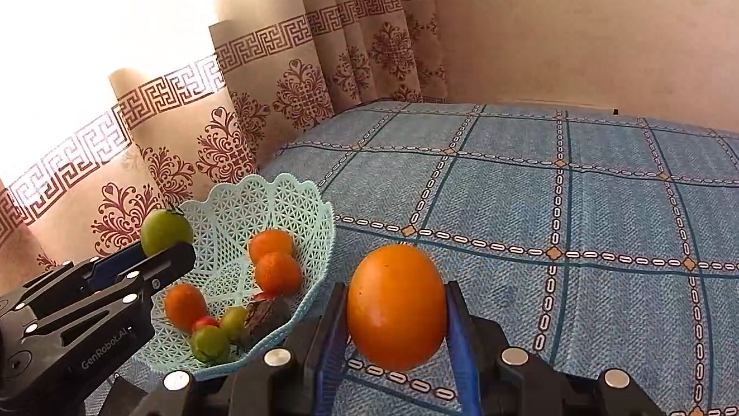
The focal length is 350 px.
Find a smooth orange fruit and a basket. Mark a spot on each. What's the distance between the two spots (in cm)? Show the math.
Smooth orange fruit: at (397, 293), depth ≈ 10.4 cm
Basket: at (254, 204), depth ≈ 33.0 cm
Difference across the image ≈ 14.6 cm
Depth difference = 33.0 − 10.4 = 22.6 cm
Straight-line distance = √(difference across the image² + depth difference²) = √(14.6² + 22.6²) = 26.9 cm
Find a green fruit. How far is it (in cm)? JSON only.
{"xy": [165, 227], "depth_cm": 16.4}
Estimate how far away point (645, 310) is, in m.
0.194
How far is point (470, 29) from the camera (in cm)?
97.3
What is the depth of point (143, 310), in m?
0.104
